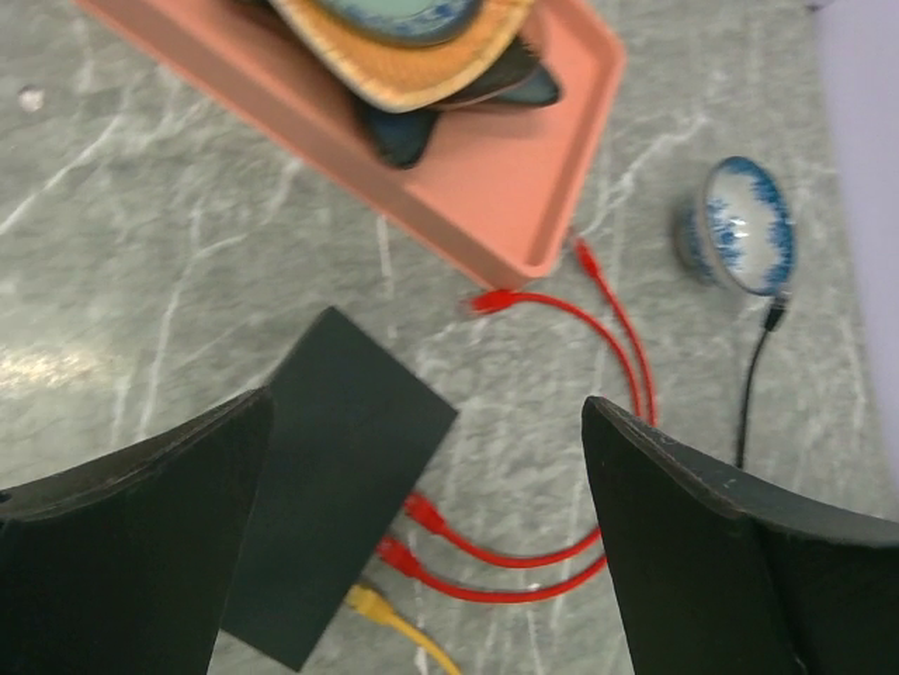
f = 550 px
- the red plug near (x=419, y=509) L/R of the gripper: left
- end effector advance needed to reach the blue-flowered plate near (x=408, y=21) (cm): 25.0
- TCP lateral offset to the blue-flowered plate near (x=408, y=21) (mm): left: 20
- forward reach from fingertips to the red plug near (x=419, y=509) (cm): 4.6
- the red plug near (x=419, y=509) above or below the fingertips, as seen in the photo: below
